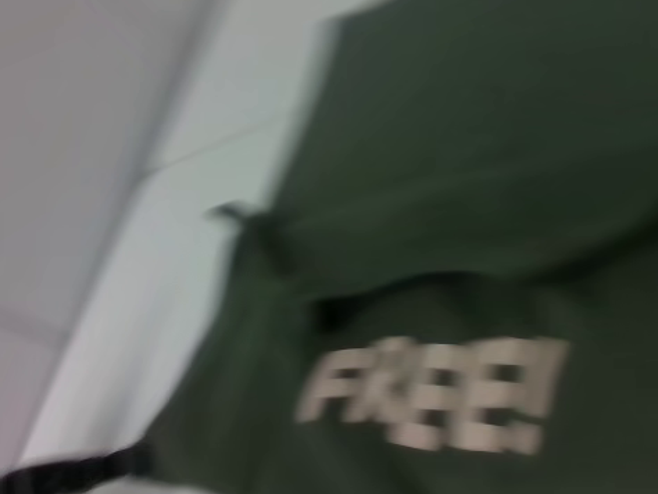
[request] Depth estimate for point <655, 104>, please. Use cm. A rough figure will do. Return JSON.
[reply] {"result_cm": 40}
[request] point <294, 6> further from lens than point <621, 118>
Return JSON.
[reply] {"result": true}
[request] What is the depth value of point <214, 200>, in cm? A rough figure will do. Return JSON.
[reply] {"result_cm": 83}
